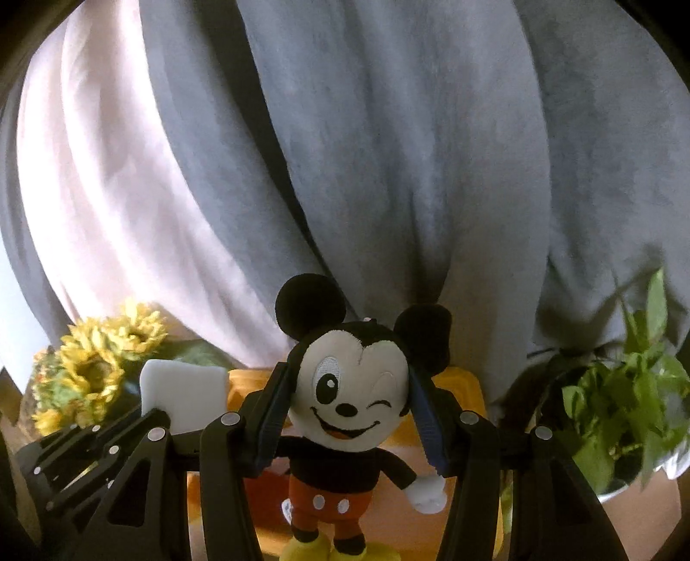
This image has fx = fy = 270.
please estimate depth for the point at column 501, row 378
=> 23.3 centimetres
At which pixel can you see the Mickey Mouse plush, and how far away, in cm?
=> column 349, row 406, 9.7 centimetres
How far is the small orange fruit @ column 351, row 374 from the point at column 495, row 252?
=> can't see any small orange fruit
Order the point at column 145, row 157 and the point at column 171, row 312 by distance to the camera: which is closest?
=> the point at column 145, row 157
